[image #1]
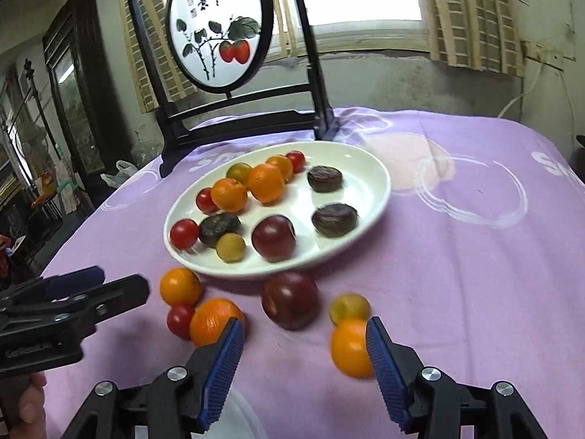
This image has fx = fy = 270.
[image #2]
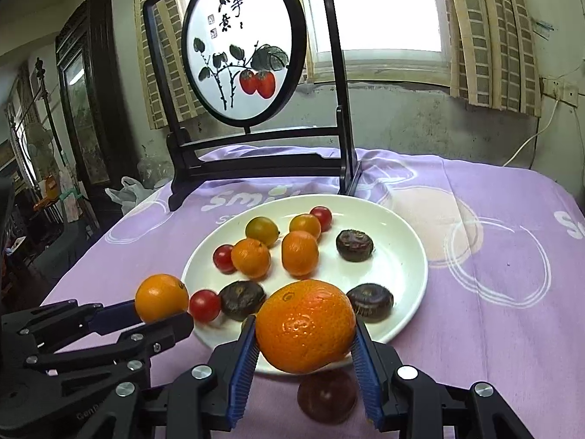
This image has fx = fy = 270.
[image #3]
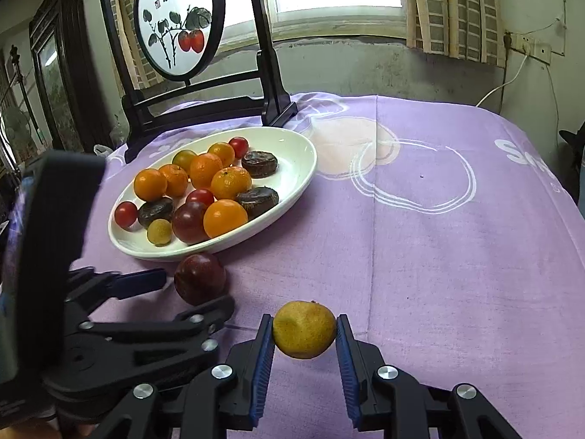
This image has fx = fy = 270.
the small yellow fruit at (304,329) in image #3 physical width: 28mm
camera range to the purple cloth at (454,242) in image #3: 200mm
